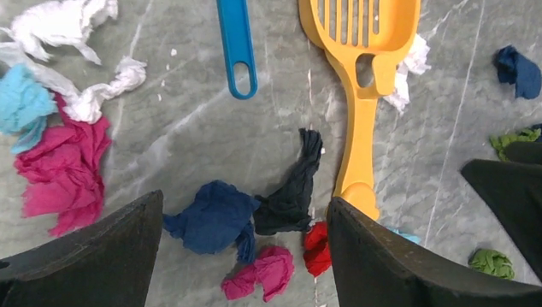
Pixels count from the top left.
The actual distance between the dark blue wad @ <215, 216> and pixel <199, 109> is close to 6.9 centimeters.
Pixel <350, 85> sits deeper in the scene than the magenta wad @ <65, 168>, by 8.5 centimeters.
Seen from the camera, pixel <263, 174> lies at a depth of 26.0 centimeters.
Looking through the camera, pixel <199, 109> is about 23.6 centimeters away.
